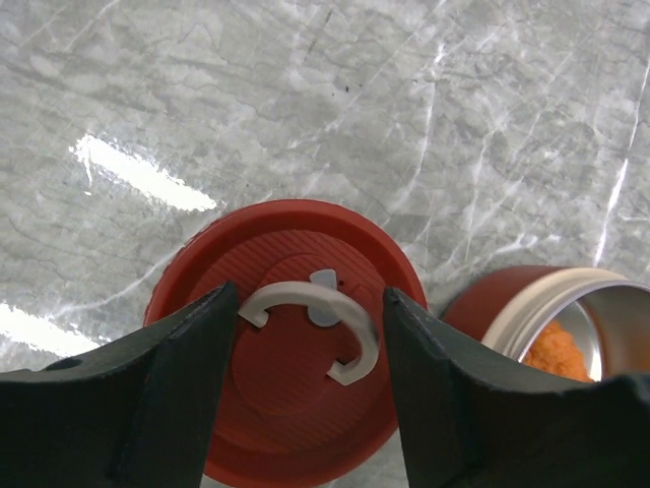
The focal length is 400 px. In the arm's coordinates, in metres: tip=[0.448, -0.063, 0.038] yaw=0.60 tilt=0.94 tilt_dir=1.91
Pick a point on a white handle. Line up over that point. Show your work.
White handle: at (306, 294)
Where the gripper would land: (307, 293)
Gap right in the picture ~ -0.001 m
Gap up in the picture ~ 0.000 m
Picture right, in the arm's axes = (cos(yaw), sin(yaw)) = (cos(0.60), sin(0.60)) = (0.825, 0.565)
Picture up, in the arm's axes = (-sin(yaw), cos(yaw)) = (-0.565, 0.825)
Move = gap right * picture right + gap up * picture up = -0.001 * (0.825, 0.565) + 0.000 * (-0.565, 0.825) = (-0.001, -0.001) m
Goal = tip + move = (0.448, -0.063) + (-0.001, -0.001) = (0.447, -0.064) m
Length of the move = sqrt((-0.001)**2 + (-0.001)**2) = 0.001 m
Lined up before moving (within 0.02 m)? 0.001 < 0.02, so yes
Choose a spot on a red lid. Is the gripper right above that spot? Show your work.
Red lid: at (291, 427)
Where the gripper would land: (307, 293)
Gap right in the picture ~ -0.002 m
Gap up in the picture ~ -0.057 m
Picture right, in the arm's axes = (cos(yaw), sin(yaw)) = (cos(0.60), sin(0.60)) = (0.825, 0.565)
Picture up, in the arm's axes = (-sin(yaw), cos(yaw)) = (-0.565, 0.825)
Move = gap right * picture right + gap up * picture up = -0.002 * (0.825, 0.565) + (-0.057) * (-0.565, 0.825) = (0.031, -0.048) m
Goal = tip + move = (0.448, -0.063) + (0.031, -0.048) = (0.479, -0.111) m
Length of the move = sqrt(0.031**2 + (-0.048)**2) = 0.057 m
Lined up (within 0.02 m)? 0.057 >= 0.02, so no
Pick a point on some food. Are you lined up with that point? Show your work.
Food: at (554, 353)
Where the gripper would land: (307, 293)
Gap right in the picture ~ 0.110 m
Gap up in the picture ~ -0.028 m
Picture right, in the arm's axes = (cos(yaw), sin(yaw)) = (cos(0.60), sin(0.60)) = (0.825, 0.565)
Picture up, in the arm's axes = (-sin(yaw), cos(yaw)) = (-0.565, 0.825)
Move = gap right * picture right + gap up * picture up = 0.110 * (0.825, 0.565) + (-0.028) * (-0.565, 0.825) = (0.107, 0.039) m
Goal = tip + move = (0.448, -0.063) + (0.107, 0.039) = (0.555, -0.024) m
Length of the move = sqrt(0.107**2 + 0.039**2) = 0.114 m
Lined up (within 0.02 m)? 0.114 >= 0.02, so no
